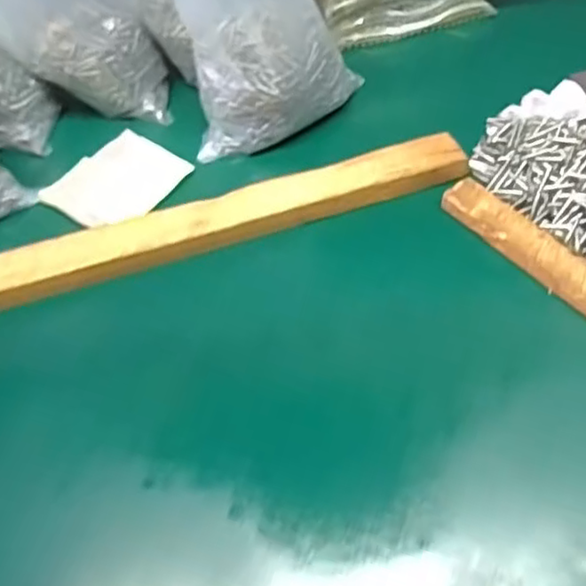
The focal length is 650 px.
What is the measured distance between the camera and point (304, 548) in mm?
413

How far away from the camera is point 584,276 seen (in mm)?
481

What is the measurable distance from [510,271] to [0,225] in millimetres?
447

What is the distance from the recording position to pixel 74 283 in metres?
0.537

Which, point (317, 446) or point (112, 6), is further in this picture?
point (112, 6)

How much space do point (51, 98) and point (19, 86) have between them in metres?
0.033

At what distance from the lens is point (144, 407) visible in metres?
0.487

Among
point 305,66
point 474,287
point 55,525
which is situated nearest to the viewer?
point 55,525

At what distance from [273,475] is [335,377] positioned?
84mm

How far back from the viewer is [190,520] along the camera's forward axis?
43.0cm

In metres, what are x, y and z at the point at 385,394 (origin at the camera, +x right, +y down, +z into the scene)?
(0.068, 0.074, 0.469)

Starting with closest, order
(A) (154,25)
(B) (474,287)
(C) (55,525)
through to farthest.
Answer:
(C) (55,525) < (B) (474,287) < (A) (154,25)

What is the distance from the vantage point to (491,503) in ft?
1.374

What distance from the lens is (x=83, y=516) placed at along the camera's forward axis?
455 mm

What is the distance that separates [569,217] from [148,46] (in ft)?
1.375

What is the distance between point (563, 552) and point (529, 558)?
0.021 meters

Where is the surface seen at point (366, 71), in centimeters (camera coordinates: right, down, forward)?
(8.2, -24.4, 70.8)

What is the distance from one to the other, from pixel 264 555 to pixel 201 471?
2.80 inches

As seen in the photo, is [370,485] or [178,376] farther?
[178,376]

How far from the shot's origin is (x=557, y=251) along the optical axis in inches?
19.47

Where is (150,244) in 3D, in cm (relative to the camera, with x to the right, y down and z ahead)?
(-11.6, -4.0, 54.1)

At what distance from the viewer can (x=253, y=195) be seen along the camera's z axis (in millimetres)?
560

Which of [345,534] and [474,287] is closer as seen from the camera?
[345,534]
